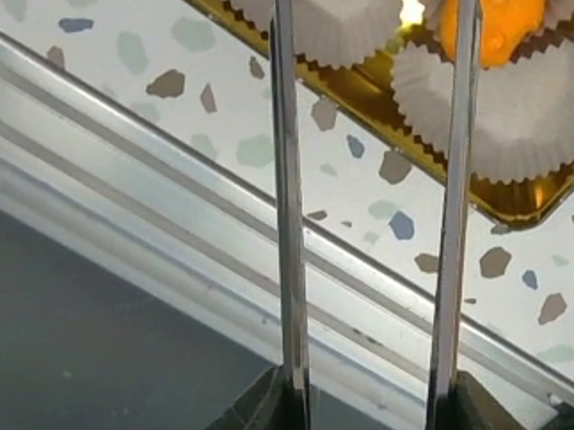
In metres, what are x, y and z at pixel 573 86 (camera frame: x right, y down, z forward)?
(0.112, -0.051, 0.269)

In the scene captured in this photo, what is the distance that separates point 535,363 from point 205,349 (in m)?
0.186

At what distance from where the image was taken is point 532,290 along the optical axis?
0.341 metres

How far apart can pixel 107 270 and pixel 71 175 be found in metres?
0.056

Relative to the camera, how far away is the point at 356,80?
0.280 meters

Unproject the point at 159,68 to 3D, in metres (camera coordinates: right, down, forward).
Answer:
(-0.057, -0.065, 0.335)

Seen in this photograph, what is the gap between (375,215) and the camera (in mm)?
344

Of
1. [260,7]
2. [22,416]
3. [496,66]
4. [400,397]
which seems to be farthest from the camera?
[22,416]

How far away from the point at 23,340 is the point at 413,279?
9.31 inches

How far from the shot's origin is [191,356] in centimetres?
40.8

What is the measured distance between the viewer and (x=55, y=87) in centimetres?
35.1

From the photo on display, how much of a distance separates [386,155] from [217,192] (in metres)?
0.087

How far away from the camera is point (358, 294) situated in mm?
366

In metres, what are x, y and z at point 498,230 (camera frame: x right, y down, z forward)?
(0.102, 0.007, 0.331)

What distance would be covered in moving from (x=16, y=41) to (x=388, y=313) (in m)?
0.219

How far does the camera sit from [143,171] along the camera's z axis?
36.1 cm

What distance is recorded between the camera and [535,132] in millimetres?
292

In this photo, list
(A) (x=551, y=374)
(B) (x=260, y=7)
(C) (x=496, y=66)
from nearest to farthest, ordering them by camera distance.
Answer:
1. (C) (x=496, y=66)
2. (B) (x=260, y=7)
3. (A) (x=551, y=374)

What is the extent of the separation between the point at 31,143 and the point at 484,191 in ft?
0.732

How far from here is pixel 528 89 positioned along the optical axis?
0.931 ft

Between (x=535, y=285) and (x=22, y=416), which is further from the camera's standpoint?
(x=22, y=416)

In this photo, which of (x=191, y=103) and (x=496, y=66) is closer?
(x=496, y=66)
